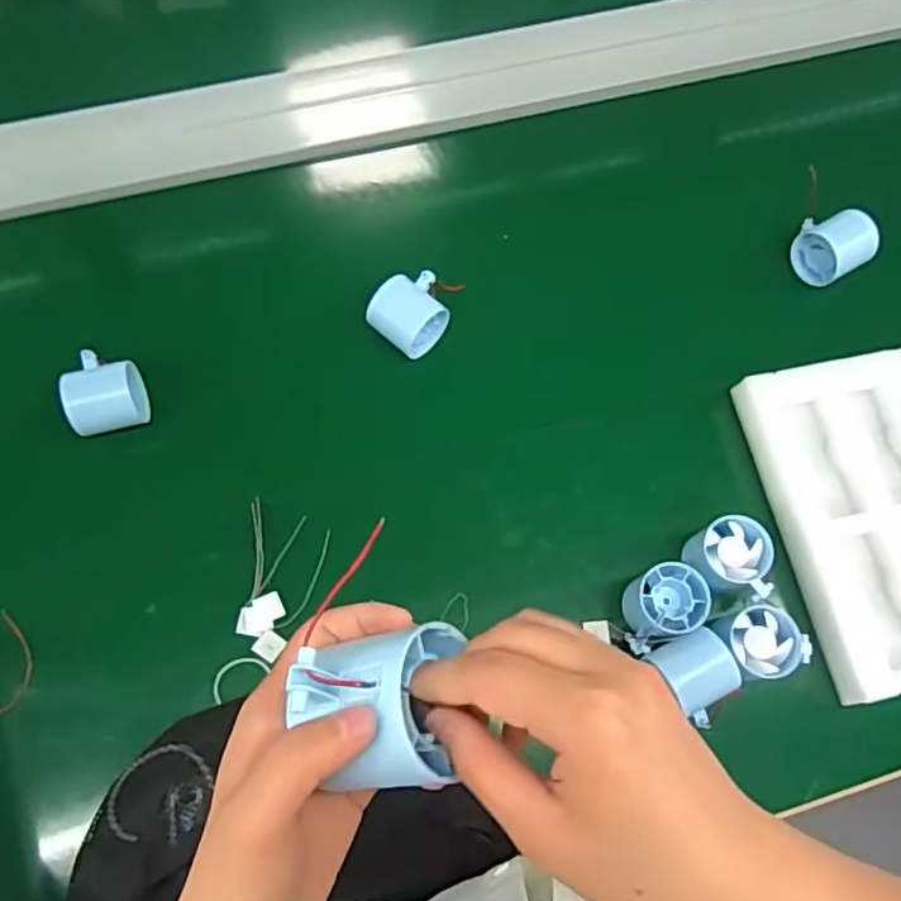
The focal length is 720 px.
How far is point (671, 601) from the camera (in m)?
0.547
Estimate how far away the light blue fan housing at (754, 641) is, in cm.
56.3
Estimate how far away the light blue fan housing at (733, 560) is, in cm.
58.5
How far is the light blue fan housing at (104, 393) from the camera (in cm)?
60.3
